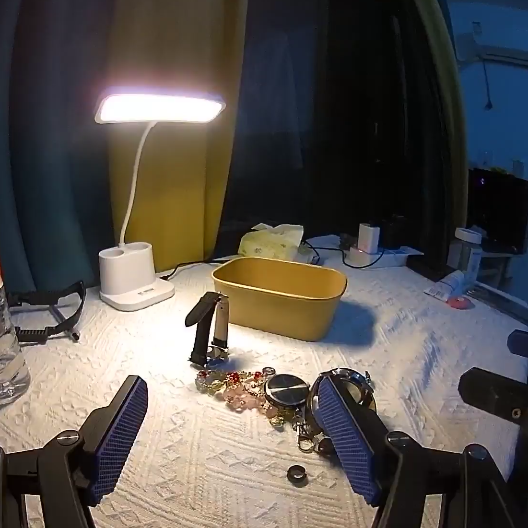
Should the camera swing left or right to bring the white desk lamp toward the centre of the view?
left
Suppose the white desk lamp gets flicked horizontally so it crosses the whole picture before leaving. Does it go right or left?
right
